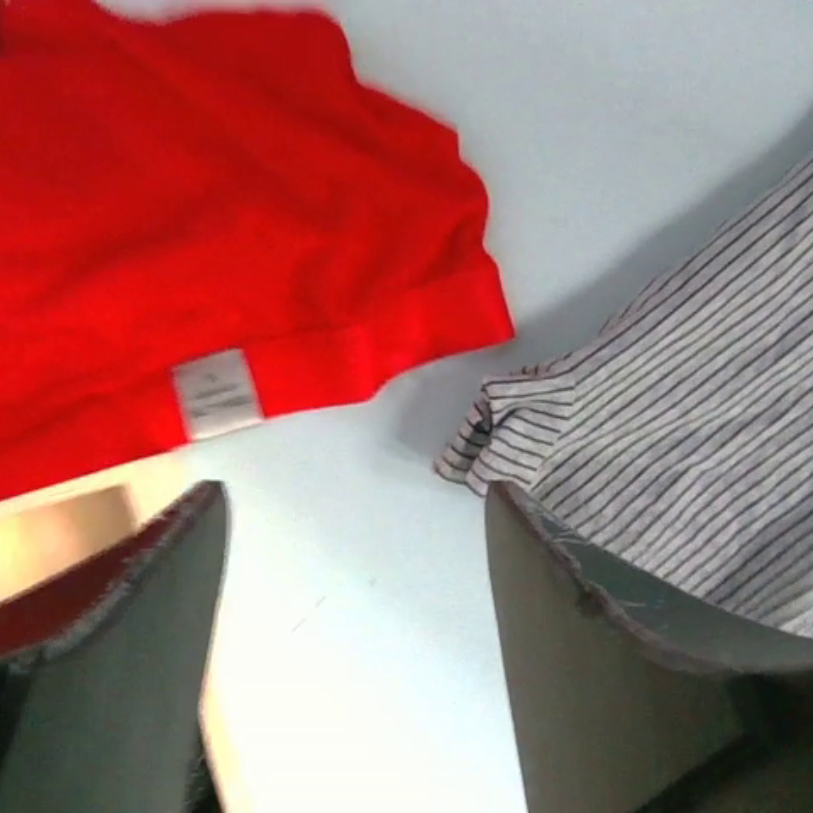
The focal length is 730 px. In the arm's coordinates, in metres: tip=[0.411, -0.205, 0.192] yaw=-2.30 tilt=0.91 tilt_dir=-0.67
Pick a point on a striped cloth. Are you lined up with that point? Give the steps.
Striped cloth: at (791, 432)
Going straight down, the gripper lands at: (393, 463)
Offset right in the picture ≈ 0.171 m
Offset up in the picture ≈ 0.013 m
Picture right, in the arm's axes = (cos(yaw), sin(yaw)) = (cos(-2.30), sin(-2.30)) = (-0.666, -0.746)
Picture up, in the arm's axes = (-sin(yaw), cos(yaw)) = (0.746, -0.666)
Move = offset right × picture right + offset up × picture up = 0.171 × (-0.666, -0.746) + 0.013 × (0.746, -0.666) = (-0.104, -0.136) m
New position = tip + move = (0.411, -0.205) + (-0.104, -0.136) = (0.307, -0.341) m
Length of the move = √((-0.104)² + (-0.136)²) = 0.171 m
Lined up (within 0.02 m)? 0.171 ≥ 0.02, so no
